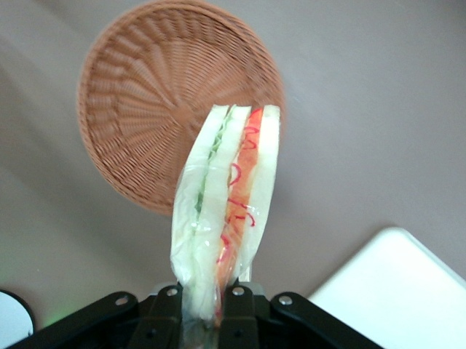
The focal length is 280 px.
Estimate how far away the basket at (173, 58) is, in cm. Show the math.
Physical span: about 28.5 cm
Edges: (94, 162), (243, 23)
Apparent span = sqrt((243 - 94)^2 + (162 - 23)^2) = 204 px
Distance = focal length * physical span / apparent span = 280 * 28.5 / 204 = 39.1 cm
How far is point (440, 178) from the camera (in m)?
0.429
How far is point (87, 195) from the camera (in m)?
0.487
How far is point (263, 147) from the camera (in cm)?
16.2
